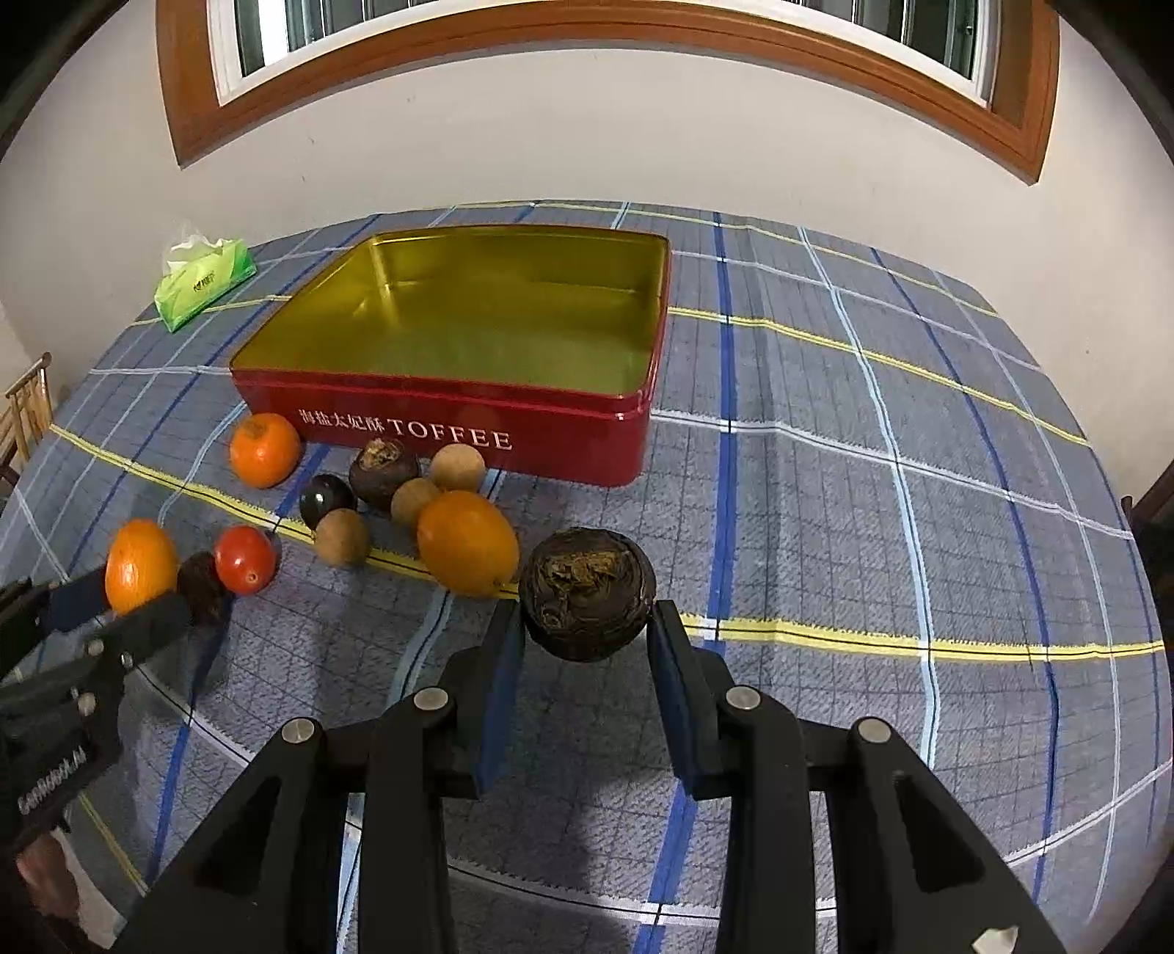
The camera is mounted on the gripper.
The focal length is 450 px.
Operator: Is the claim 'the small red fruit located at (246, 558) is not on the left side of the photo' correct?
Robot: no
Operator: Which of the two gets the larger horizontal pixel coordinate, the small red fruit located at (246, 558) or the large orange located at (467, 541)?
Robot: the large orange
